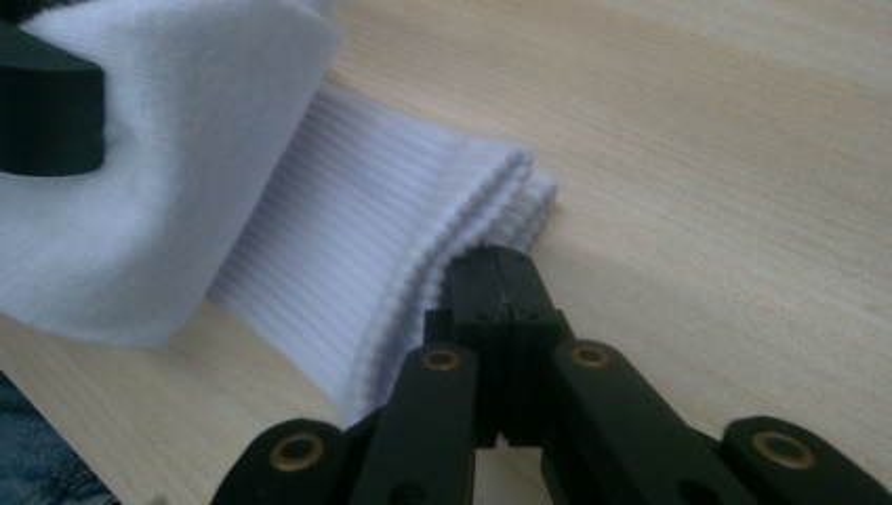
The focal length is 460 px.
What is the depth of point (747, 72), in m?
0.116
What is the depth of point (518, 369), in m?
0.072
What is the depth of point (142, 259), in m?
0.097
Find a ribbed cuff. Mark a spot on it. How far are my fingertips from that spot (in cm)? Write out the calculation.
Where the fingertips would meet: at (481, 278), depth: about 11.2 cm
Ribbed cuff: at (369, 261), depth: about 10.5 cm
Ahead = object depth - fingertip depth = 10.5 - 11.2 = -0.7 cm
Right of the fingertips: about -2.6 cm
Down from the fingertips: about -0.4 cm
Total distance = sqrt(ahead^2 + right^2 + down^2) = sqrt((-0.7)^2 + (-2.6)^2 + (-0.4)^2) = 2.7 cm
